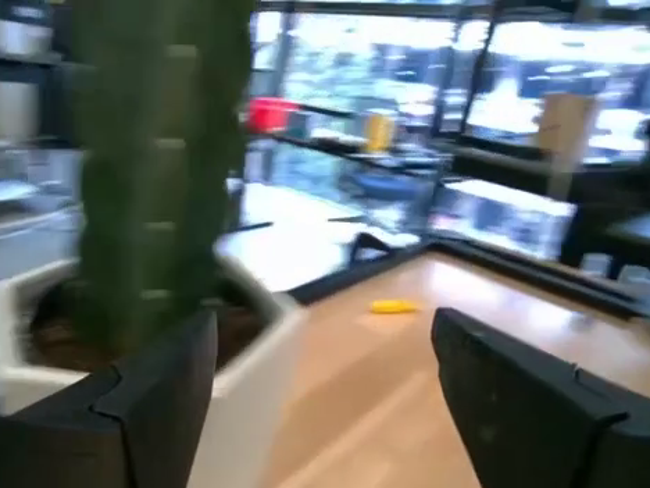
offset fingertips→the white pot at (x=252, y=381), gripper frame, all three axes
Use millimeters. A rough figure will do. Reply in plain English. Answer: Reaching the white pot at (x=252, y=381) means the fingers travel 20 millimeters left, 58 millimeters down and 61 millimeters forward.
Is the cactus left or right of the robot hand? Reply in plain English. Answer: To line up with the cactus, the gripper must shift left.
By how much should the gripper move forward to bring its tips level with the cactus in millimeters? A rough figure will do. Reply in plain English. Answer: In the pointing direction, the distance still to close between the jaws and the cactus is 69 millimeters.
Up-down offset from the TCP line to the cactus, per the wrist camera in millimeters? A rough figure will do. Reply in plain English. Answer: In the eye-in-hand camera, the up/down gap between the gripper's aim and the cactus is 69 millimeters up.
